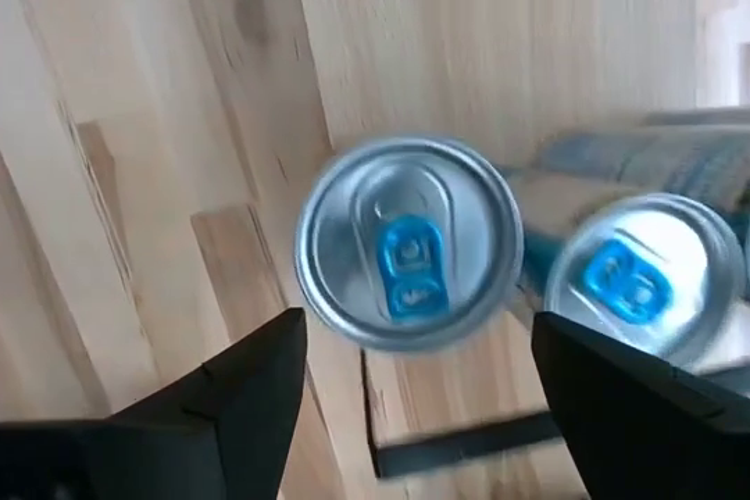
the canned beverage @ <743, 167> L/R of the jaws = Right
Image up/down needed from the gripper axis for the can @ <410, 236> = Up
jaw tips to the canned beverage @ <743, 167> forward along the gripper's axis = 2 centimeters
